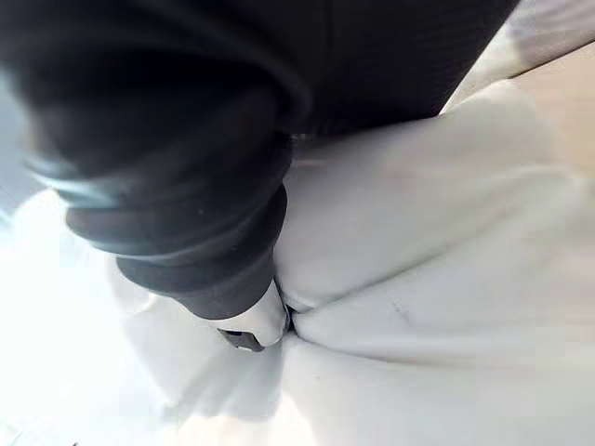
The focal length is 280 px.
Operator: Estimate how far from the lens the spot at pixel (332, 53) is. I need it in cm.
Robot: ~6.3cm
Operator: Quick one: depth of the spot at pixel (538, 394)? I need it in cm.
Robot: ~7.6cm
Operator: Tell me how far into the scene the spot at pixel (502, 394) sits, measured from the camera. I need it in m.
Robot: ~0.081m
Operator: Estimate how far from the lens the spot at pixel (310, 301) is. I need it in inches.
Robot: ~3.5in
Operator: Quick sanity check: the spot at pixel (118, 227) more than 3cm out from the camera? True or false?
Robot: True
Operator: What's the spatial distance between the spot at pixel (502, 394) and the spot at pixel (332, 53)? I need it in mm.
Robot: ~103mm
